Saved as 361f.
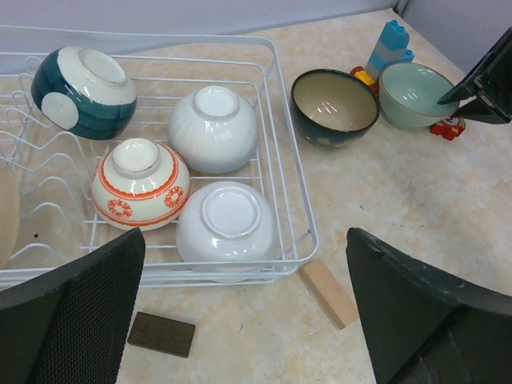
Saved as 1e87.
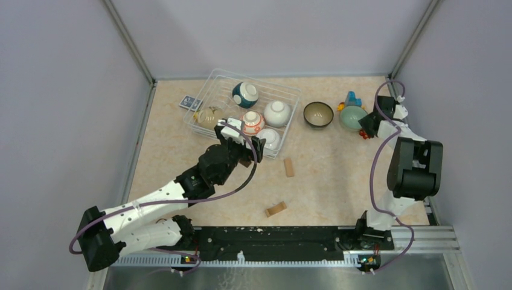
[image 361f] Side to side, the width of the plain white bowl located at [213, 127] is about 10.9 centimetres.
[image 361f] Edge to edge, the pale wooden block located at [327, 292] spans 3.1 centimetres.
